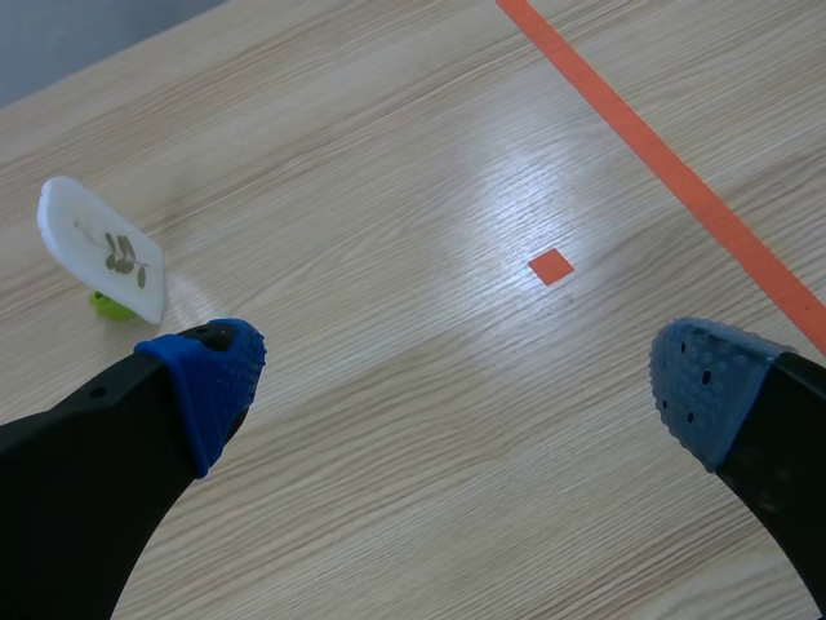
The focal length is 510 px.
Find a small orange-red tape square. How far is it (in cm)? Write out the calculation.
Position in the image: (551, 268)
Edges: (543, 253), (559, 280)
Span in pixels = sqrt((559 - 543)^2 + (280 - 253)^2) = 31 px
Physical span ≈ 2.0 cm
Depth = focal length * physical span / span in pixels = 510 * 2.0 / 31 = 32.9 cm
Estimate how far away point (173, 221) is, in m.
0.38
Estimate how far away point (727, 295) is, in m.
0.29
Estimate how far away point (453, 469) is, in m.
0.28
